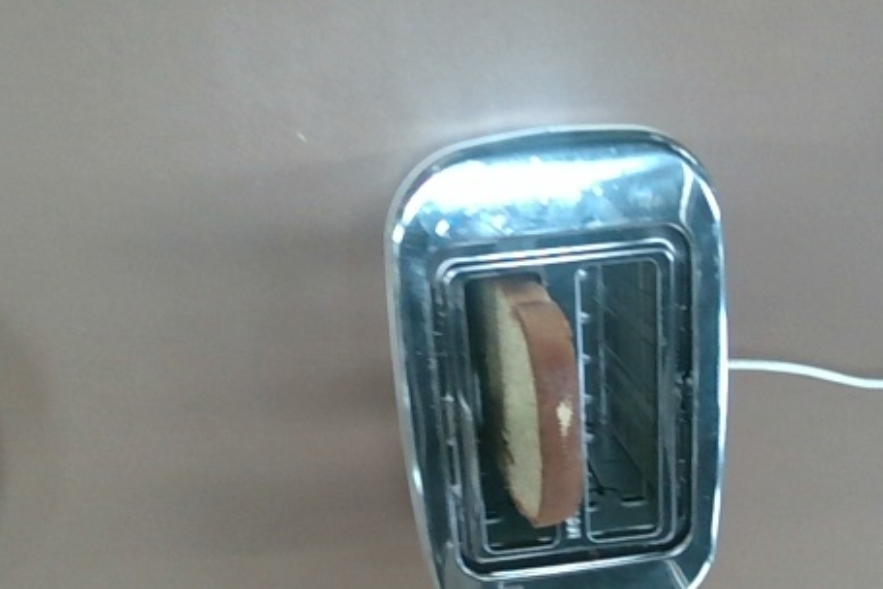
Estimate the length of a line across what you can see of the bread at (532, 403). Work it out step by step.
Physical size ≈ 11.0 cm
Endpoints: (524, 275), (540, 525)
Size in the image = √((540 - 524)² + (525 - 275)²) = 251 px
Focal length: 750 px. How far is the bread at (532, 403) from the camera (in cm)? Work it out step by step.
Depth = focal length · physical size / size in the image = 750 · 11.0 / 251 = 32.9 cm
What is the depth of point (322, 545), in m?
0.571
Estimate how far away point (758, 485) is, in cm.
57.5
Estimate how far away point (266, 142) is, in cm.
48.1
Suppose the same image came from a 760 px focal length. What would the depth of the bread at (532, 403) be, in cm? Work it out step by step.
Depth = focal length · physical size / size in the image = 760 · 11.0 / 251 = 33.3 cm
